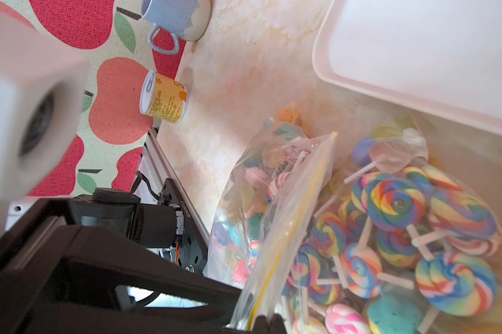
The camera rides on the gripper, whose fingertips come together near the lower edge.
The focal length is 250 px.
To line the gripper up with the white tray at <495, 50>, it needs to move 12.8 cm right.
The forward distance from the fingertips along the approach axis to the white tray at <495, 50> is 9.7 cm.
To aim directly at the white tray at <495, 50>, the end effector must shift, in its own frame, up.
